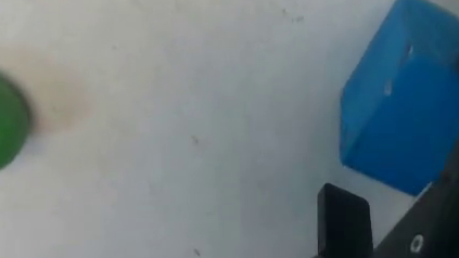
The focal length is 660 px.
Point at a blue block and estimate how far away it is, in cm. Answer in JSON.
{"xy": [407, 103], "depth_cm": 19.7}
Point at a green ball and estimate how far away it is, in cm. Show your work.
Position in the image: (4, 112)
Endpoints: (5, 77), (5, 166)
Apparent size = 166 - 77 = 89 px
True size ≈ 3.7 cm
Depth = focal length · true size / apparent size = 660 · 3.7 / 89 = 27.4 cm
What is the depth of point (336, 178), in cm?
30.0
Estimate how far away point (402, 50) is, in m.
0.195
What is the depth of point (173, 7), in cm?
24.9
